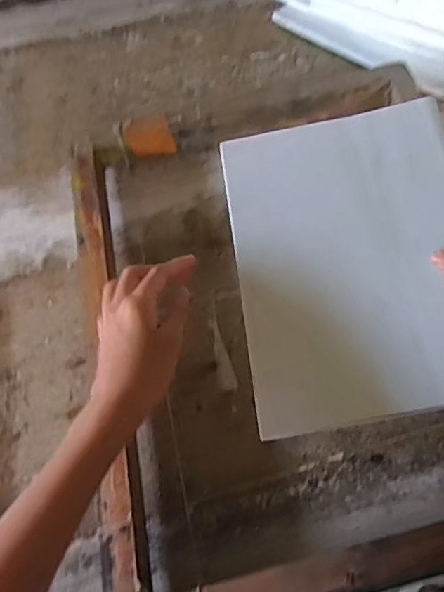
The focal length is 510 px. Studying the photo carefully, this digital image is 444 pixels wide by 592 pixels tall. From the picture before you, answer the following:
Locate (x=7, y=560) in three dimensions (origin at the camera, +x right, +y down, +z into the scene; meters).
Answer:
(-0.110, 0.137, 0.283)

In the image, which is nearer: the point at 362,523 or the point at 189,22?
the point at 362,523

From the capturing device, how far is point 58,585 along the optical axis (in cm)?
43.2

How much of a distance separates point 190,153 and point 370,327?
32.9cm

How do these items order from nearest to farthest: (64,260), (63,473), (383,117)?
(63,473) < (383,117) < (64,260)

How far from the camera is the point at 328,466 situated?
441 mm

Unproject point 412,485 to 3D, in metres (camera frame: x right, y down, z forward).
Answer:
(0.162, 0.160, 0.425)

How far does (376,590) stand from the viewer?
14.15 inches

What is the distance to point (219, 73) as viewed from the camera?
0.689m

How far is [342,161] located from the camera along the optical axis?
45.6 cm

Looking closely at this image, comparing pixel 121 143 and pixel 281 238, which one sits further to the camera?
pixel 121 143

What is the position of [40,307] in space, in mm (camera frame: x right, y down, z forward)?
(-186, 12, 556)

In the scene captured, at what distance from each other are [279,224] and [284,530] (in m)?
0.257

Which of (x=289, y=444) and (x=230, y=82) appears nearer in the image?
(x=289, y=444)

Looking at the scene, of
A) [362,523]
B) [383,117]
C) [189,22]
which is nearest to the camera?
[362,523]

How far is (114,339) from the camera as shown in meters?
0.360

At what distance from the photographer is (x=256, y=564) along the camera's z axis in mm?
418

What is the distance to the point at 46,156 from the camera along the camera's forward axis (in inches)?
25.95

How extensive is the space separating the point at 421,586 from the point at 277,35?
66.9 cm

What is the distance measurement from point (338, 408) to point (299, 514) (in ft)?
0.350

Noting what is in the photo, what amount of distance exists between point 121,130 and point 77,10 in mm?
336

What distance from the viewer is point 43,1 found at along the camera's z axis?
81.0cm

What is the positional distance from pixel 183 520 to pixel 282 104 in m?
0.449
